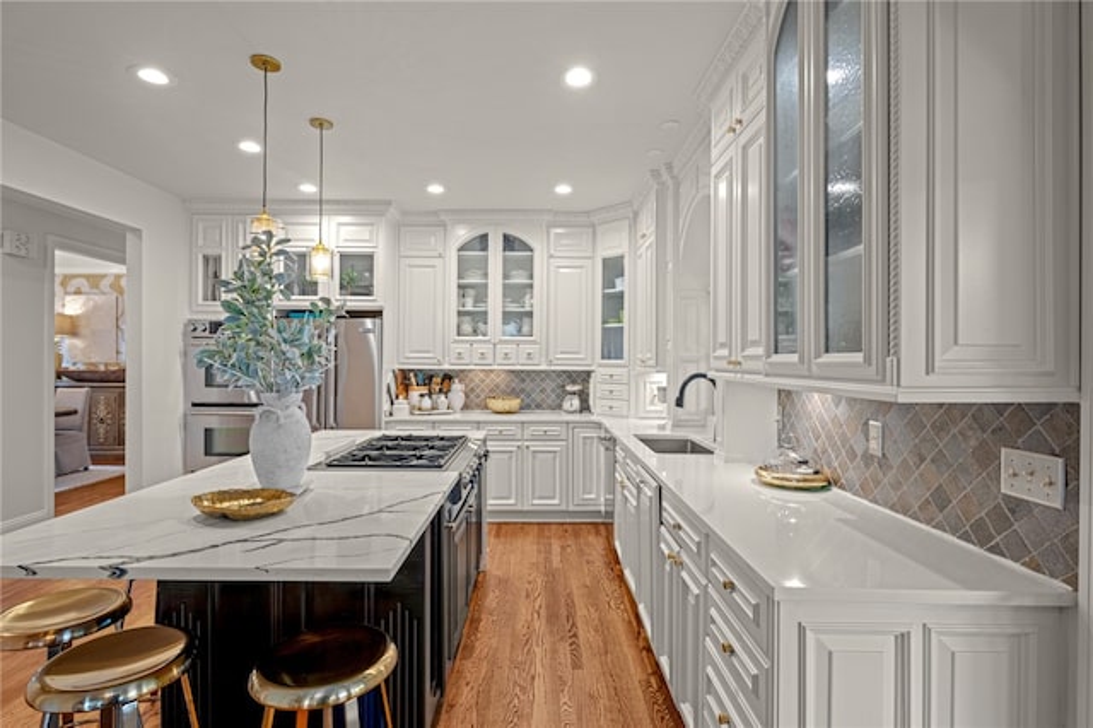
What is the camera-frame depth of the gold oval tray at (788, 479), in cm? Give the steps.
Opposite edges: (755, 476), (831, 482)
Actual size across the line of sight ≈ 27.8 cm
Size in the image = √((831 - 755)² + (482 - 476)²) = 76 px
Focal length ≈ 590 px
Depth = focal length · actual size / size in the image = 590 · 27.8 / 76 = 215.8 cm
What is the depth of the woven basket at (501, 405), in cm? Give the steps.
Opposite edges: (485, 403), (521, 403)
Actual size across the line of sight ≈ 32.3 cm
Size in the image = 521 - 485 = 36 px
Depth = focal length · actual size / size in the image = 590 · 32.3 / 36 = 529.4 cm
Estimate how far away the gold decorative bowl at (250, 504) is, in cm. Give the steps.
Opposite edges: (191, 501), (293, 501)
Actual size across the line of sight ≈ 30.3 cm
Size in the image = 293 - 191 = 102 px
Depth = focal length · actual size / size in the image = 590 · 30.3 / 102 = 175.3 cm
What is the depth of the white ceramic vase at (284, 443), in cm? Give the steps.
Opposite edges: (280, 393), (280, 489)
Actual size across the line of sight ≈ 32.0 cm
Size in the image = 489 - 393 = 96 px
Depth = focal length · actual size / size in the image = 590 · 32.0 / 96 = 196.7 cm
